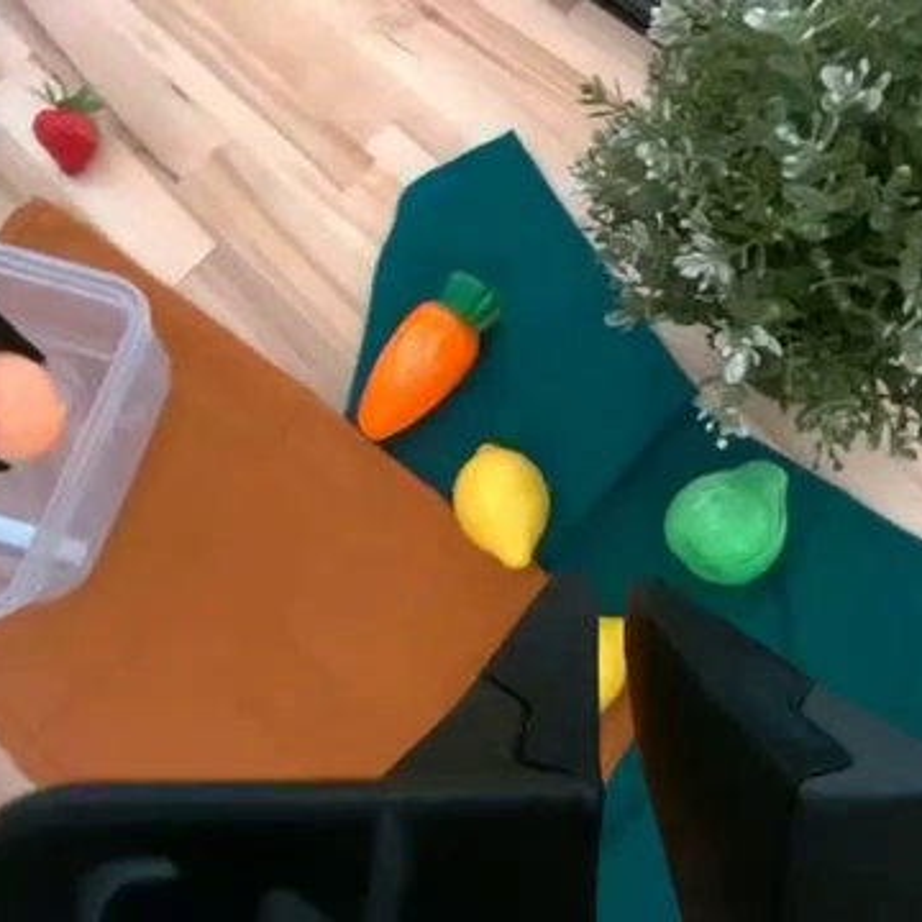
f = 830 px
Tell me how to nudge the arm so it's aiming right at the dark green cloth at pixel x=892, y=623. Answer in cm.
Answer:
15.7 right / 13.7 down
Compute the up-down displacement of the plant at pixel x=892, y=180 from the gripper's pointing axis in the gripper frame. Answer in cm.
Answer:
5.0 up
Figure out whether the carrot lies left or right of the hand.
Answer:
left
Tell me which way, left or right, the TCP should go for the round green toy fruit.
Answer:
right
